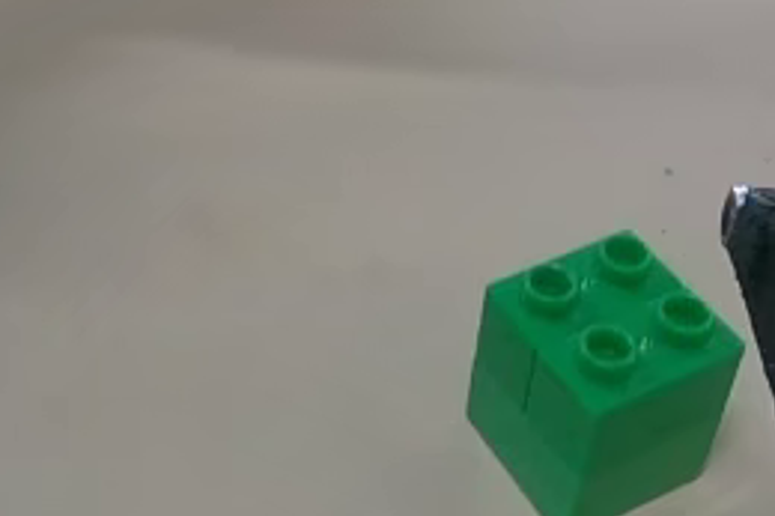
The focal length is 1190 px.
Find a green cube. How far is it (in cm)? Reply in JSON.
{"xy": [606, 365], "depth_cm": 18.4}
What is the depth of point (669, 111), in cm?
28.9
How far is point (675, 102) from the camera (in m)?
0.291
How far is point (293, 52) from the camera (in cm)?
31.5
